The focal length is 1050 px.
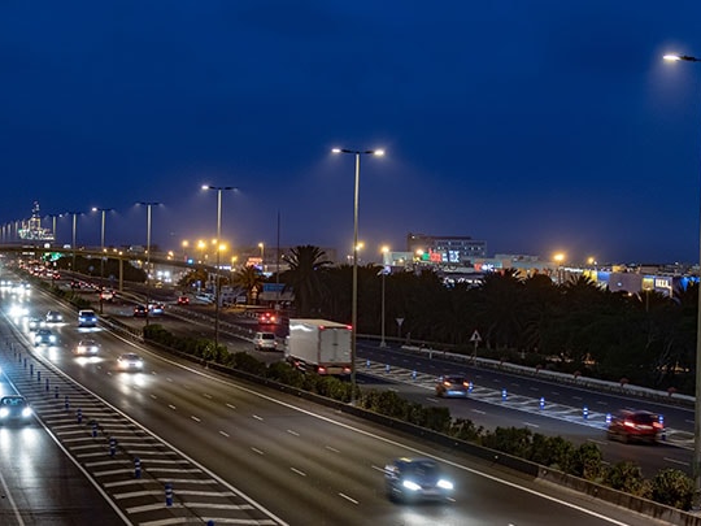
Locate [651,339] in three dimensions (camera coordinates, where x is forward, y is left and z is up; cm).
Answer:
(6178, -1760, -449)

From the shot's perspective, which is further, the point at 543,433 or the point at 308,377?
the point at 308,377

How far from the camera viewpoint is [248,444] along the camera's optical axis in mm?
34355

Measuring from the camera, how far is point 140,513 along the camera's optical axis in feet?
77.9

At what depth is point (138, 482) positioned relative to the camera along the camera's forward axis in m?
27.4

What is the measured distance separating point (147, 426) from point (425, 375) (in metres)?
25.1

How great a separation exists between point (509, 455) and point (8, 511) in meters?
14.3

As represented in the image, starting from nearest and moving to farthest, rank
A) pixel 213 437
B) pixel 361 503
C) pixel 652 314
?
pixel 361 503
pixel 213 437
pixel 652 314

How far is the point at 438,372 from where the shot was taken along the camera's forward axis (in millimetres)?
63208

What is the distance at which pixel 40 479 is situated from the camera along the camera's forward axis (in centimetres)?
2774

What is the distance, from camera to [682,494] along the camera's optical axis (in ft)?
78.3

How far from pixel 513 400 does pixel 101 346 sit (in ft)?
123

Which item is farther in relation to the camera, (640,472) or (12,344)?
(12,344)

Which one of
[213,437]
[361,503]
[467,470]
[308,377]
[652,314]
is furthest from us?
[652,314]

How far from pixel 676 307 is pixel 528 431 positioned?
3519cm

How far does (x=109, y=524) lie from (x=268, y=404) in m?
23.1

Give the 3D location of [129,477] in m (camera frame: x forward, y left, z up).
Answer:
(28.28, 6.02, -5.83)

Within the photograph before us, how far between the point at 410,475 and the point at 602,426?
18.0 meters

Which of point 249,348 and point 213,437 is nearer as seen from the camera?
point 213,437

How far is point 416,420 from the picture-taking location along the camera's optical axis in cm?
3727

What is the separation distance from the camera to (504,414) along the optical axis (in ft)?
144

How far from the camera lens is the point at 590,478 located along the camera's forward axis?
90.2 ft

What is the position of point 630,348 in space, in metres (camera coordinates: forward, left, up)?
(64.83, -17.20, -5.27)
